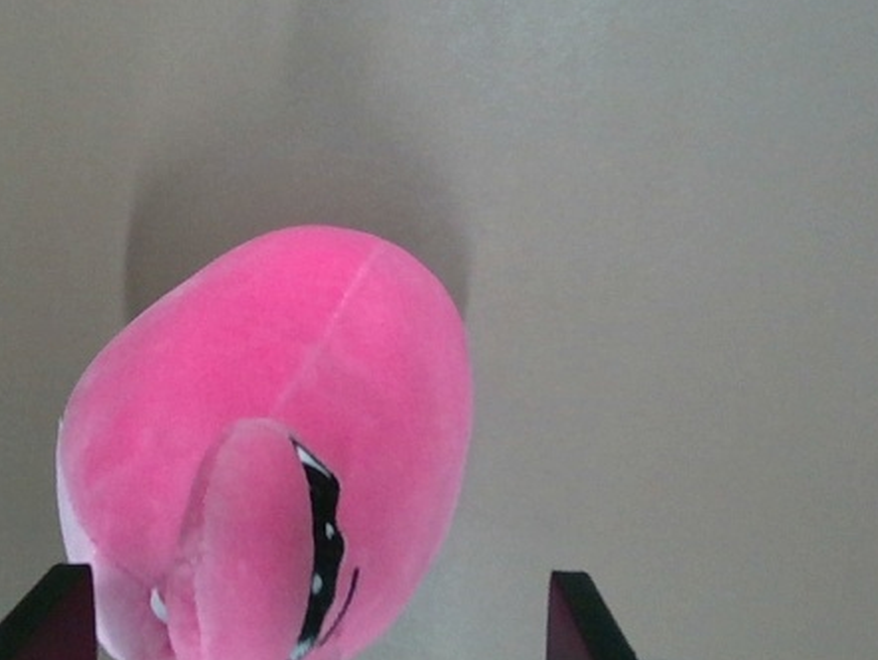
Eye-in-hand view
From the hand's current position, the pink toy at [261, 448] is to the left.
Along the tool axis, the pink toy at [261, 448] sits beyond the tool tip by 0.5 centimetres.
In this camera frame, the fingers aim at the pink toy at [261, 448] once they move up.
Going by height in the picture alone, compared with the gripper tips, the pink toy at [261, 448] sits higher.
